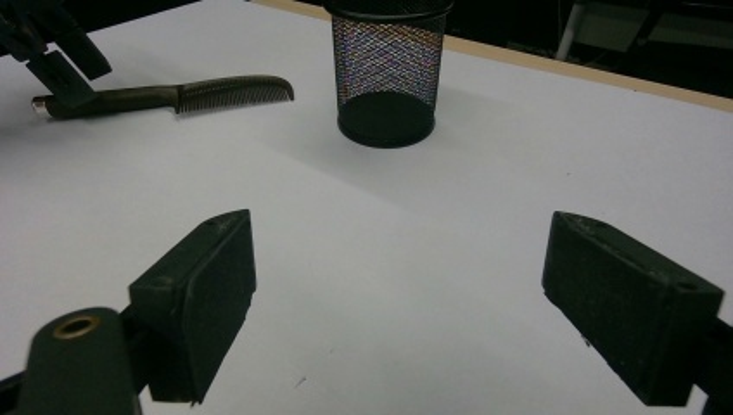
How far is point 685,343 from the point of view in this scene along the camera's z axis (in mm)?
62

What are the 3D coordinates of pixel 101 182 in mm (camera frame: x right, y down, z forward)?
(-191, -17, 270)

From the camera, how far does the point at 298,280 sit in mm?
208

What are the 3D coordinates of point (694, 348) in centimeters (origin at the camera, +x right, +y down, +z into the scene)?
(5.5, 2.4, 6.2)

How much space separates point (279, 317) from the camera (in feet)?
0.63

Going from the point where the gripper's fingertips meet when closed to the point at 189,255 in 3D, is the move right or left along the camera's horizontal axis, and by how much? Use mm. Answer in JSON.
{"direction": "left", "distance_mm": 42}

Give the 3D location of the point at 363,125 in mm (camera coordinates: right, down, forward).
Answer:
(-1, -62, 289)

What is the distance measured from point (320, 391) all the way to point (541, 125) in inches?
10.79

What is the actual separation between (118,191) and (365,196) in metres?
0.17

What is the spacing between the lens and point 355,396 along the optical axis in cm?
16.4

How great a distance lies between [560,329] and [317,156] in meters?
0.20

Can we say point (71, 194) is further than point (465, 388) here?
Yes

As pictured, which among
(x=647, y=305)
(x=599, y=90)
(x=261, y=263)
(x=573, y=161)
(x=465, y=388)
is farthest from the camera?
(x=599, y=90)

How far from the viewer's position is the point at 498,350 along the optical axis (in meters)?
0.18

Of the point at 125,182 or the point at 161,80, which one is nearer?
the point at 125,182

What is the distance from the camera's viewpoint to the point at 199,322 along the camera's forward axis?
0.07 meters

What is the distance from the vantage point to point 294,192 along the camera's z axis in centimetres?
26.0

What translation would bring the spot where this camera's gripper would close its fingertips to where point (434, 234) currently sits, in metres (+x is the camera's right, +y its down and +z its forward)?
(0.034, 0.010, 0.119)

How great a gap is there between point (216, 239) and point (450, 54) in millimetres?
415

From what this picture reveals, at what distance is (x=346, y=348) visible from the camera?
180 millimetres

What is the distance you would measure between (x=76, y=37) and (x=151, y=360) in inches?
14.77

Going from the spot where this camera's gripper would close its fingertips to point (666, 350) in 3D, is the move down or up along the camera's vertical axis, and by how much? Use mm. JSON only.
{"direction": "down", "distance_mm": 18}

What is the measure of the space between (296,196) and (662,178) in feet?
0.86

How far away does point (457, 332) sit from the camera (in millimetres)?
185

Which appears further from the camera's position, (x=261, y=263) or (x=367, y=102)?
(x=367, y=102)

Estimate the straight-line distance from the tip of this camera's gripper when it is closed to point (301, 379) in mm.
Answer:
99

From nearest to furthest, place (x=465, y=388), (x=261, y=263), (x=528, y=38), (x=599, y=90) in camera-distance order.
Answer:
(x=465, y=388) → (x=261, y=263) → (x=599, y=90) → (x=528, y=38)
